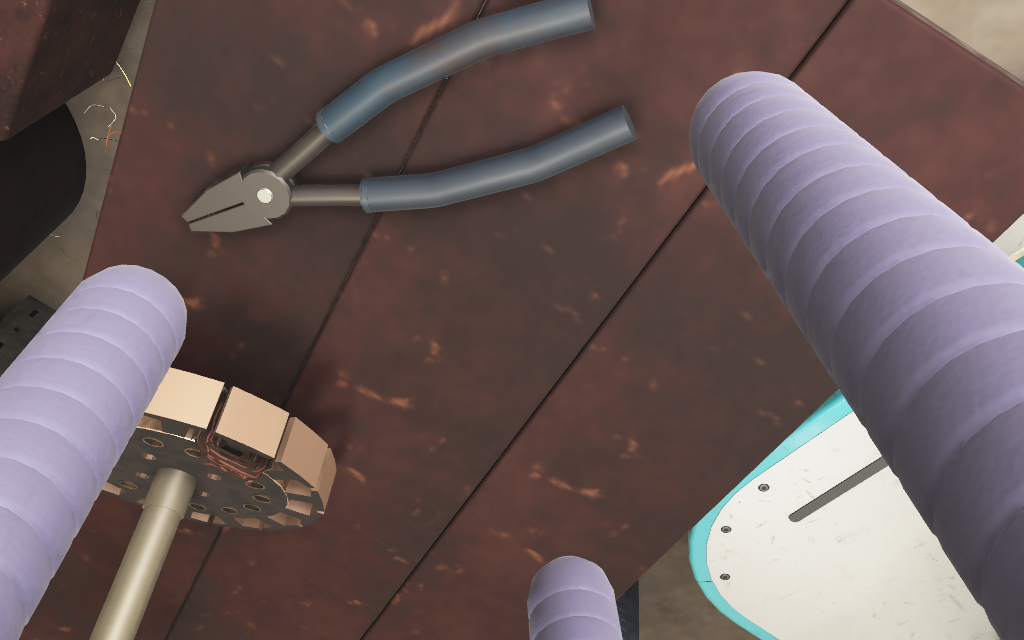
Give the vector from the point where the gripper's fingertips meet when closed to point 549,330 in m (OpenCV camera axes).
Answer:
(0.022, 0.000, 0.239)

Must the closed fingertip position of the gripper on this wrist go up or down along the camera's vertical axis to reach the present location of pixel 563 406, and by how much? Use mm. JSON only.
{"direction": "down", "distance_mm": 37}

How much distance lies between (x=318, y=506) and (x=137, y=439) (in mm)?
88

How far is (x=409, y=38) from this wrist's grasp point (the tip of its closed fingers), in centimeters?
20.6

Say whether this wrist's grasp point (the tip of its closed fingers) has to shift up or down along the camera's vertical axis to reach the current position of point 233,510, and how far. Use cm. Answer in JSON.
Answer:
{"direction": "down", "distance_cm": 9.3}

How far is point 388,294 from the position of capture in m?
0.379

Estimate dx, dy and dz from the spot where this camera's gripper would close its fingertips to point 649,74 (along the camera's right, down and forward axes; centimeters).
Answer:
(5.6, -9.6, 16.8)

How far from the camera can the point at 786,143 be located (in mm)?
89

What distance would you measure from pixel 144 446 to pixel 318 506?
0.084 m

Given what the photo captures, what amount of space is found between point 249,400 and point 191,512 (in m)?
0.128

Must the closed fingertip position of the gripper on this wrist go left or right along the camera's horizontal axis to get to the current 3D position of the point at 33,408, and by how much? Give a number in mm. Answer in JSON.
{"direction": "left", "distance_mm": 49}

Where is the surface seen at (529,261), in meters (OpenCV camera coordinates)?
(0.008, -0.025, 0.361)

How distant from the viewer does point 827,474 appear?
0.623 metres

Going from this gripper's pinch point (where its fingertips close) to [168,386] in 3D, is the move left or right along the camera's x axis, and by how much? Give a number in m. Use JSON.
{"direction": "left", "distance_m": 0.137}

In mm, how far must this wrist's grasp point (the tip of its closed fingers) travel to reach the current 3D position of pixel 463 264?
227

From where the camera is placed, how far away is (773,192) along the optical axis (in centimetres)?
8.5

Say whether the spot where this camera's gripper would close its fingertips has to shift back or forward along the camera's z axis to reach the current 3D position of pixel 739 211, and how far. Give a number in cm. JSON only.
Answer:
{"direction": "back", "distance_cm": 4.8}

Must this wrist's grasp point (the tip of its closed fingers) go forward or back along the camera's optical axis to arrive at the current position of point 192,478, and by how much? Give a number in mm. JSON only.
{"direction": "forward", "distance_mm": 250}

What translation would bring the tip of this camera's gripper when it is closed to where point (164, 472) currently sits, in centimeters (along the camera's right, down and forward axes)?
(-15.6, 6.5, 24.5)

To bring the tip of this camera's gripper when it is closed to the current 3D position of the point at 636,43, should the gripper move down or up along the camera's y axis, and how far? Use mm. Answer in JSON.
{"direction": "up", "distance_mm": 106}
